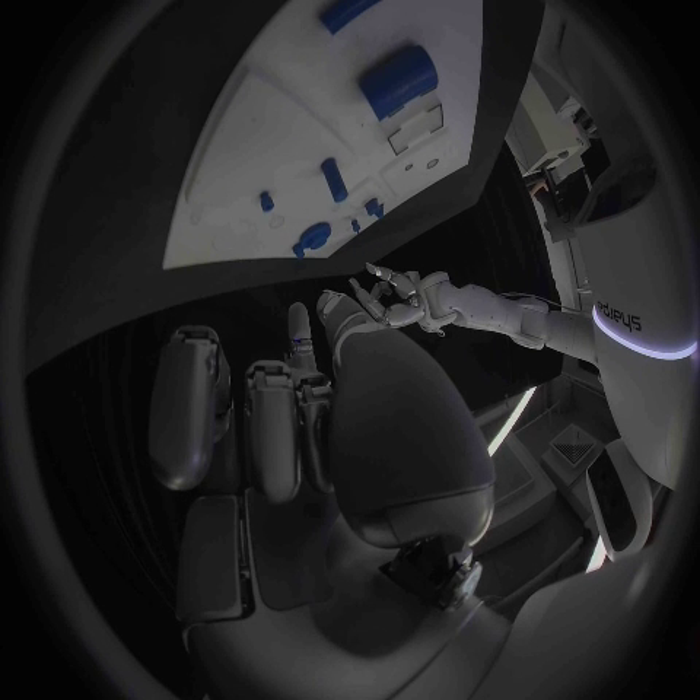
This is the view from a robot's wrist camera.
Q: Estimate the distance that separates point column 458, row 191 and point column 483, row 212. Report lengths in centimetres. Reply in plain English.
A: A straight line from point column 458, row 191 to point column 483, row 212 would be 91.8 cm long.
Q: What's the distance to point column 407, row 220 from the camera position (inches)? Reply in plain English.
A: In camera coordinates, point column 407, row 220 has a depth of 20.6 in.
